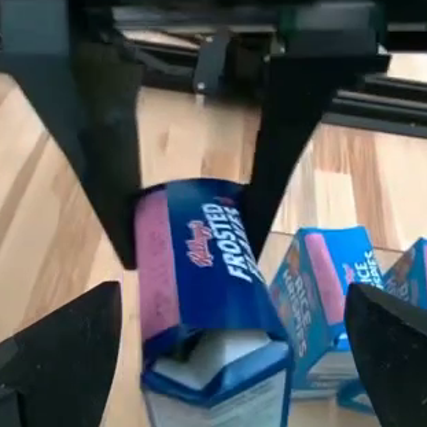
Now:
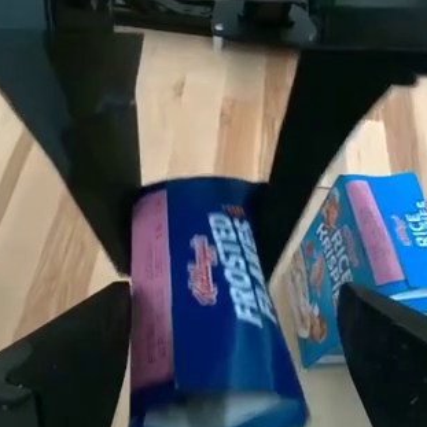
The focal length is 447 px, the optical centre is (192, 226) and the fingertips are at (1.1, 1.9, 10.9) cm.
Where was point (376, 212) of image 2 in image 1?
[329, 261]
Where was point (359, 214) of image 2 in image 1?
[315, 263]
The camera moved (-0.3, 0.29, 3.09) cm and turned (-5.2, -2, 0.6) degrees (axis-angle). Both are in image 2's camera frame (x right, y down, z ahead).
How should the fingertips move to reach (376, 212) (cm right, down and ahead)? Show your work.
Match in image 1: (329, 261)
Lens distortion: small
Without the rotation = (329, 261) rotated by (5.2, 2, -0.6) degrees = (346, 219)
Disparity in x = 346 - 376 = -30 px
Pixels from centre = 346 - 192 = 154 px
Depth = (focal length * move right - pixels from centre * move ahead) / disparity = (447 * (-0.3) - 154 * 3.09) / (-30) = (-134.1 - 475.86) / (-30) = -609.96 / (-30) = 20.3 cm
Right of the camera = (x - centre x) * depth / focal length = (376 - 192) * 20.3 / 447 = 8.4 cm
Down from the camera = (y - centre y) * depth / focal length = (212 - 226) * 20.3 / 447 = -0.6 cm
From the fingertips = (right, down, depth) - fingertips = (8.4, -0.6, 20.3) - (1.1, 1.9, 10.9) = (7.3, -2.5, 9.4) cm
Between the fingers? no
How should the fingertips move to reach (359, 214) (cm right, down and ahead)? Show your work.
Match in image 1: (315, 263)
Lens distortion: small
Without the rotation = (315, 263) rotated by (5.2, 2, -0.6) degrees = (332, 221)
Disparity in x = 332 - 359 = -27 px
Pixels from centre = 332 - 192 = 140 px
Depth = (focal length * move right - pixels from centre * move ahead) / disparity = (447 * (-0.3) - 140 * 3.09) / (-27) = (-134.1 - 432.6) / (-27) = -566.7 / (-27) = 21.0 cm
Right of the camera = (x - centre x) * depth / focal length = (359 - 192) * 21.0 / 447 = 7.8 cm
Down from the camera = (y - centre y) * depth / focal length = (214 - 226) * 21.0 / 447 = -0.6 cm
From the fingertips = (right, down, depth) - fingertips = (7.8, -0.6, 21.0) - (1.1, 1.9, 10.9) = (6.7, -2.5, 10.1) cm
Between the fingers? no
